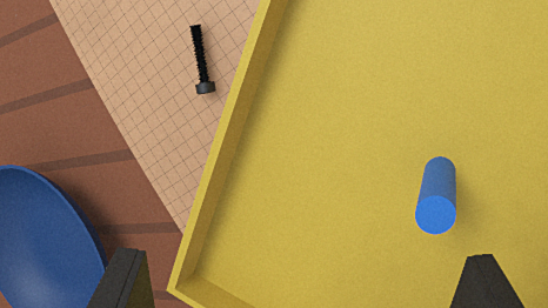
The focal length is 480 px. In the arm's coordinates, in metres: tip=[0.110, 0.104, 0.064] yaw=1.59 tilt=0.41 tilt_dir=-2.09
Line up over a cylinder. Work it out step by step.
Cylinder: at (436, 196)
Where the gripper would land: (392, 140)
Gap right in the picture ≈ 0.028 m
Gap up in the picture ≈ -0.007 m
Picture right, in the arm's axes = (cos(yaw), sin(yaw)) = (cos(1.59), sin(1.59)) = (-0.019, 1.000)
Picture up, in the arm's axes = (-sin(yaw), cos(yaw)) = (-1.000, -0.019)
Move = gap right × picture right + gap up × picture up = 0.028 × (-0.019, 1.000) + (-0.007) × (-1.000, -0.019) = (0.006, 0.028) m
New position = tip + move = (0.110, 0.104) + (0.006, 0.028) = (0.116, 0.132) m
Distance to move = √(0.006² + 0.028²) = 0.029 m
Lined up to begin with (within 0.02 m)? 0.029 ≥ 0.02, so no
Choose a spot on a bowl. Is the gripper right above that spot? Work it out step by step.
Bowl: at (39, 248)
Where the gripper would land: (392, 140)
Gap right in the picture ≈ -0.298 m
Gap up in the picture ≈ -0.141 m
Picture right, in the arm's axes = (cos(yaw), sin(yaw)) = (cos(1.59), sin(1.59)) = (-0.019, 1.000)
Picture up, in the arm's axes = (-sin(yaw), cos(yaw)) = (-1.000, -0.019)
Move = gap right × picture right + gap up × picture up = -0.298 × (-0.019, 1.000) + (-0.141) × (-1.000, -0.019) = (0.147, -0.295) m
New position = tip + move = (0.110, 0.104) + (0.147, -0.295) = (0.257, -0.191) m
Distance to move = √(0.147² + (-0.295)²) = 0.330 m
Lined up (within 0.02 m)? 0.330 ≥ 0.02, so no
